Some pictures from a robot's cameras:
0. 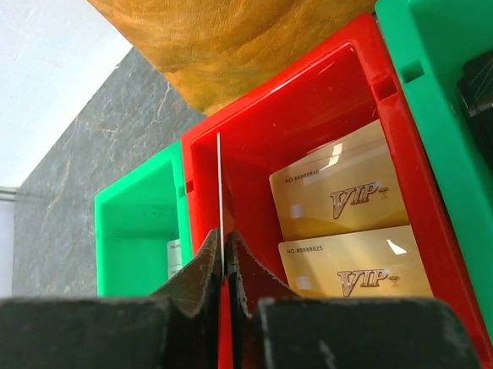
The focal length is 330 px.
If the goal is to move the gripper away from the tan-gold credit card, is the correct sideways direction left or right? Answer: left
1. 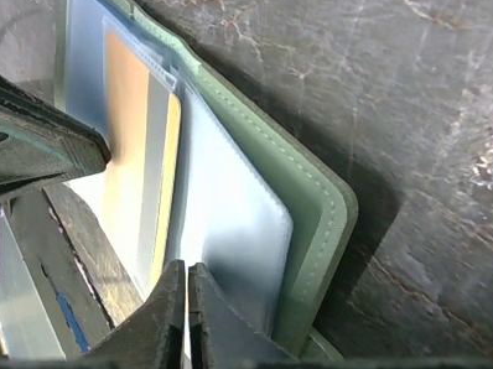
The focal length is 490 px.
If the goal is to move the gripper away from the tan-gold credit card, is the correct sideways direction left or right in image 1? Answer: right
